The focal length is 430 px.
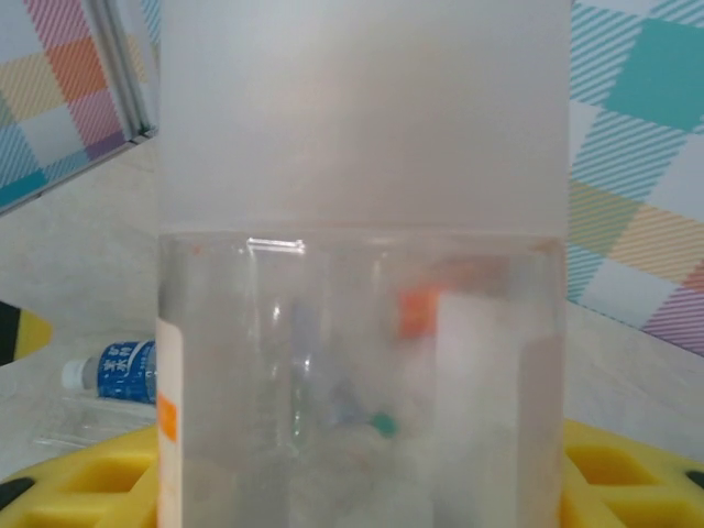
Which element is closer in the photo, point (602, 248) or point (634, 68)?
point (634, 68)

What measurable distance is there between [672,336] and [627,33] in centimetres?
39.2

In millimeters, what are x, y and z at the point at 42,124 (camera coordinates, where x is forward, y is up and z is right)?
(727, 239, -517)

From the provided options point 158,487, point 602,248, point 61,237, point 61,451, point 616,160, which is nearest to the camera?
point 158,487

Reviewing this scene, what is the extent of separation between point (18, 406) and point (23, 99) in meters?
0.510

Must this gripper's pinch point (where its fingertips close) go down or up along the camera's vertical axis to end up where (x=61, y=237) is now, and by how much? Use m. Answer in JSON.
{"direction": "up", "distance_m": 0.076}

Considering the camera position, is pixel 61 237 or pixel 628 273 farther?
pixel 61 237

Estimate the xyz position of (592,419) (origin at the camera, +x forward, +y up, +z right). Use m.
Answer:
(0.480, -0.173, 0.275)

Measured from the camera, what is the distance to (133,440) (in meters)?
0.074

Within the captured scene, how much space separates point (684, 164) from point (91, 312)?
2.285ft

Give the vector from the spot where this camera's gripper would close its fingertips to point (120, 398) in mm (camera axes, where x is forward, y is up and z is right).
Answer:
(331, -96, -225)

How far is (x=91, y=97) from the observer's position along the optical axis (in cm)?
78.2

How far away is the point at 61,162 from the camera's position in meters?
0.782

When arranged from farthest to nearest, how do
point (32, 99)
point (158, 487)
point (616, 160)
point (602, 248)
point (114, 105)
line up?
point (114, 105) → point (32, 99) → point (602, 248) → point (616, 160) → point (158, 487)

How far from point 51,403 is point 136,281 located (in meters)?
0.178

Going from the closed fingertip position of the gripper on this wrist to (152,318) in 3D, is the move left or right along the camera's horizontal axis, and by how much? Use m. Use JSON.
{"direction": "left", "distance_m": 0.243}

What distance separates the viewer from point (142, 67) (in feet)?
2.572

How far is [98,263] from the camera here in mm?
591

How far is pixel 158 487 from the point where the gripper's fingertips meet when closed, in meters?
0.042

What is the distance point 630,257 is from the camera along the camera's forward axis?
538 mm

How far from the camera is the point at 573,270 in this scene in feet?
1.924

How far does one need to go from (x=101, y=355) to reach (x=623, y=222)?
0.600m

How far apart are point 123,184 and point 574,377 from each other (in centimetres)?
72.9

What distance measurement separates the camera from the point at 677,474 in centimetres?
6.1

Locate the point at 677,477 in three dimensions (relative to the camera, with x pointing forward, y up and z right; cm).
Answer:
(6.0, -3.0, 4.6)

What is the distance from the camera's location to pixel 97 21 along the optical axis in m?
0.729

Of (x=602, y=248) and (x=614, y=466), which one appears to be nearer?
(x=614, y=466)
